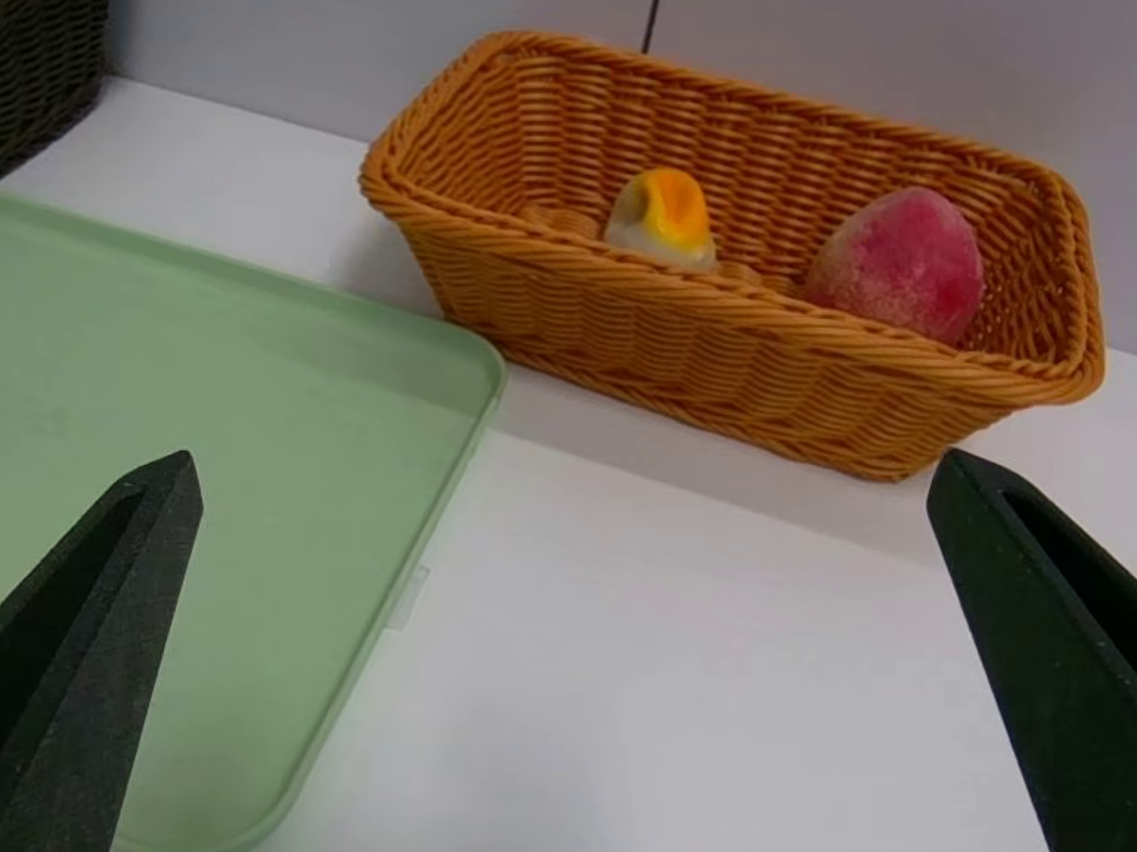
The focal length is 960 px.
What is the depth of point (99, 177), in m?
0.520
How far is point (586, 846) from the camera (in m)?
0.293
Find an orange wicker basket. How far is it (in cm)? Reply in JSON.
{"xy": [552, 112], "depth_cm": 50.3}
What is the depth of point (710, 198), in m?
0.500
